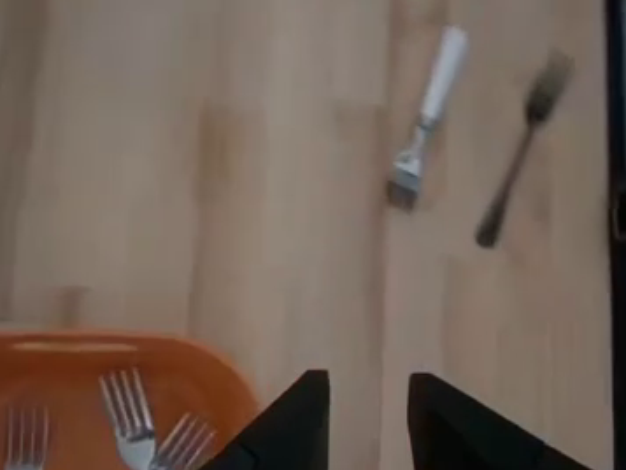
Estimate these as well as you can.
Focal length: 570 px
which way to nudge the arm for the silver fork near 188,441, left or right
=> Aligning the TCP with the silver fork near 188,441 requires a shift to the left.
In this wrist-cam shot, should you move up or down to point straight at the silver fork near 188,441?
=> In the wrist camera frame, the gripper points at the silver fork near 188,441 by going down.
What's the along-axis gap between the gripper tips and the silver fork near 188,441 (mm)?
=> Measured along the approach axis, the fingertips are short of the silver fork near 188,441 by 223 millimeters.
